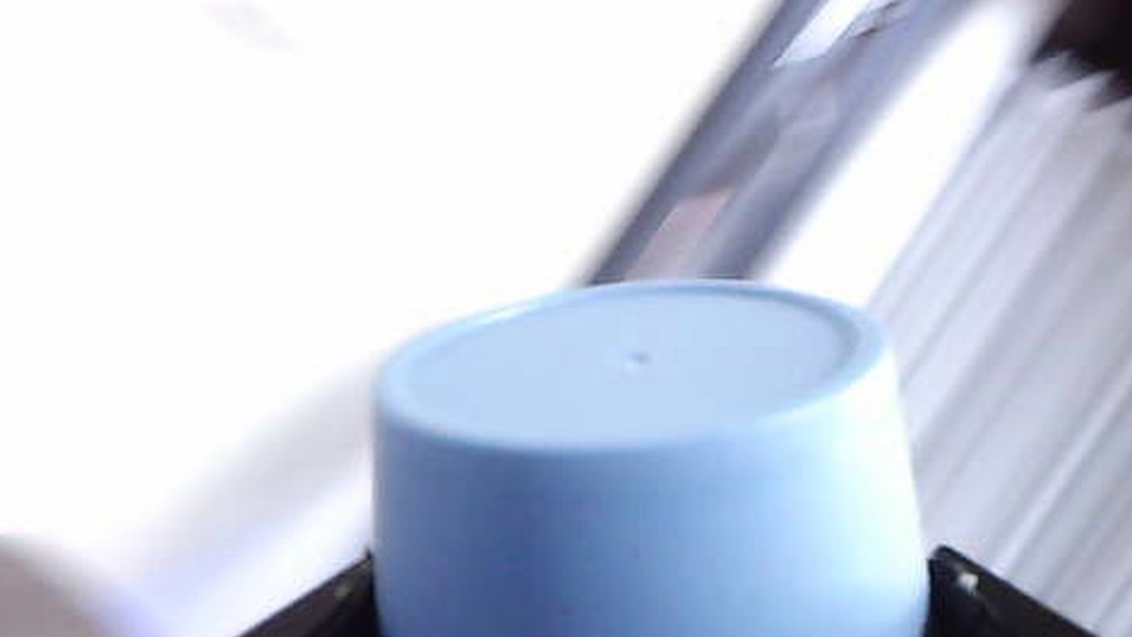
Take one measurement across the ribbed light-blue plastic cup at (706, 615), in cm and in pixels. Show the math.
True size ≈ 5.8 cm
Edge pixels: (380, 629), (928, 606)
Apparent size = sqrt((928 - 380)^2 + (629 - 606)^2) = 548 px
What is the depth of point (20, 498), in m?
0.875
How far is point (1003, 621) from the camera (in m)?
0.109
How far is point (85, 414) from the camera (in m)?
0.882
